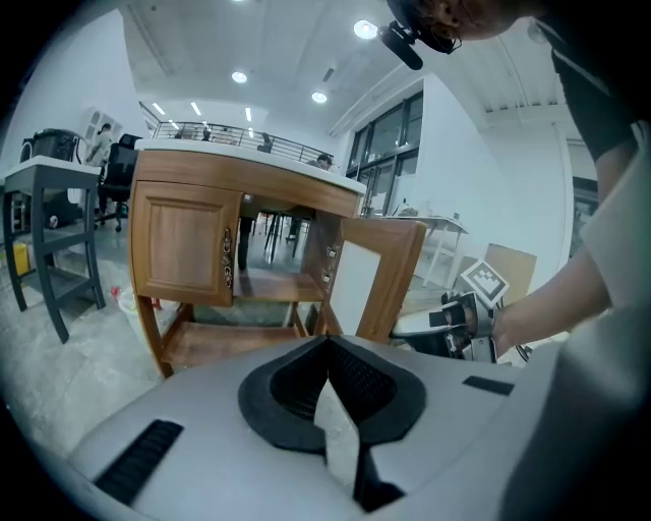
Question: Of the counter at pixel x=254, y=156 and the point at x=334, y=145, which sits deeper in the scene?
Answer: The point at x=334, y=145

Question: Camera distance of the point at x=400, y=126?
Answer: 10.5 ft

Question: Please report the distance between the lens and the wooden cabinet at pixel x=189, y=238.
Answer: 0.9 ft

